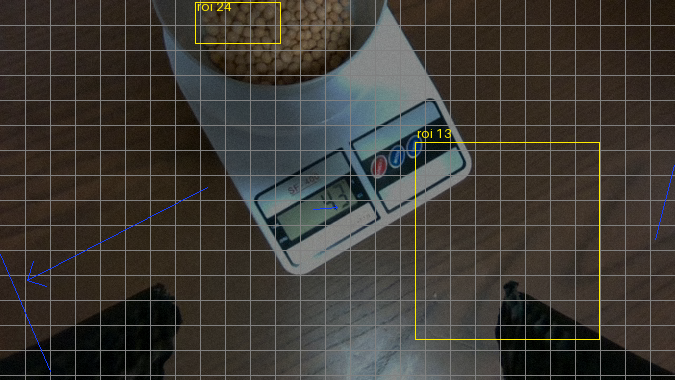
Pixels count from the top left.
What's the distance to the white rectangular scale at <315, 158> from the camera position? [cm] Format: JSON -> {"answer_cm": 23}
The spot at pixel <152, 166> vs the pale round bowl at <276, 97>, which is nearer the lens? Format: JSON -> {"answer": "pale round bowl at <276, 97>"}
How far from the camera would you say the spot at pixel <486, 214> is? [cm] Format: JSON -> {"answer_cm": 26}
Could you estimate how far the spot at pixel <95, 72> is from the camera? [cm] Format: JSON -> {"answer_cm": 24}
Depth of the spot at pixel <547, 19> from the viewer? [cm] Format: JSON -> {"answer_cm": 27}
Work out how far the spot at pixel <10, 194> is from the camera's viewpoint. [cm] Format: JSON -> {"answer_cm": 23}
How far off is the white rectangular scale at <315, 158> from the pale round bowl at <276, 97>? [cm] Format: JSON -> {"answer_cm": 5}
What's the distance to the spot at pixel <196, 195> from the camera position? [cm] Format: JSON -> {"answer_cm": 24}
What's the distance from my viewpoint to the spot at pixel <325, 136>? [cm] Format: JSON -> {"answer_cm": 23}
